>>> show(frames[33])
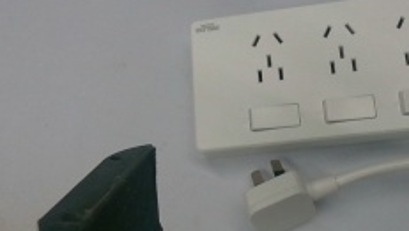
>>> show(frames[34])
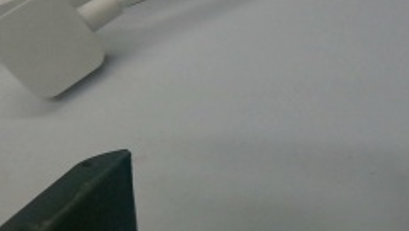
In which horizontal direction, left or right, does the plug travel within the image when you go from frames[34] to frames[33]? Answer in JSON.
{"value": "right"}
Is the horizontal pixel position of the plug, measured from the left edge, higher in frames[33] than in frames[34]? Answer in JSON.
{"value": "yes"}
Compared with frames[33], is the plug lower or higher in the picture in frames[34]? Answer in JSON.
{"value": "higher"}
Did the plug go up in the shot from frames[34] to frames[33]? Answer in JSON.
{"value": "no"}
